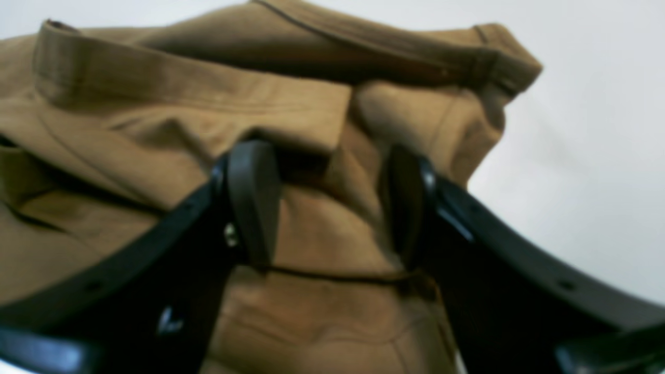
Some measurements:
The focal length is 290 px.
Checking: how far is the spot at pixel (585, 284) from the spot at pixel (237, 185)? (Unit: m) 0.081 m
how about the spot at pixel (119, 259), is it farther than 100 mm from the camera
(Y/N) N
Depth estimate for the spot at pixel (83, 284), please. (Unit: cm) 5.2 cm
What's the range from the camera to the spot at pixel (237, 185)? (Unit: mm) 80 mm
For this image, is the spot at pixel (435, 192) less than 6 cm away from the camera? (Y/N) N
